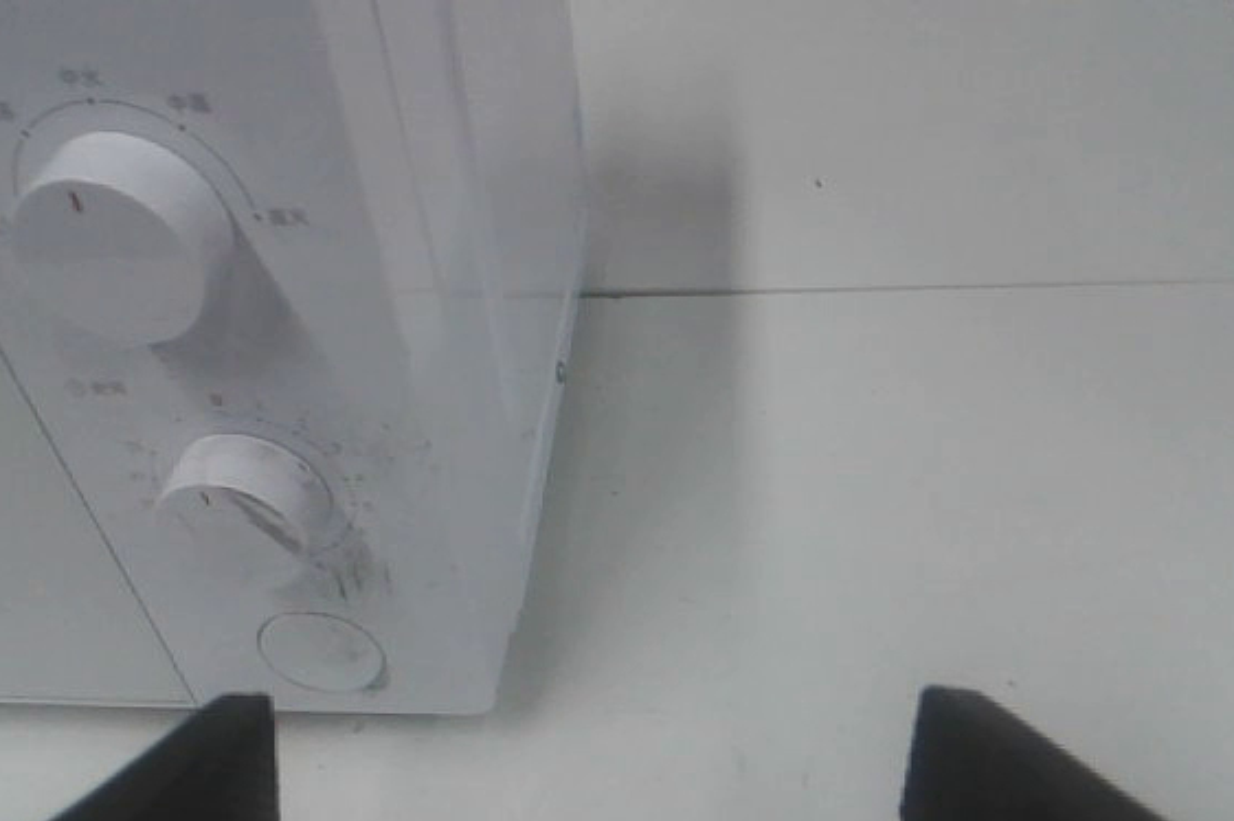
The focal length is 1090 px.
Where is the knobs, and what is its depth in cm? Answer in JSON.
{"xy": [110, 220], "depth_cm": 20.2}
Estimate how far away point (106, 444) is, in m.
0.264
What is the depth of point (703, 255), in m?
0.538
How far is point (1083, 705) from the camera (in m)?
0.331
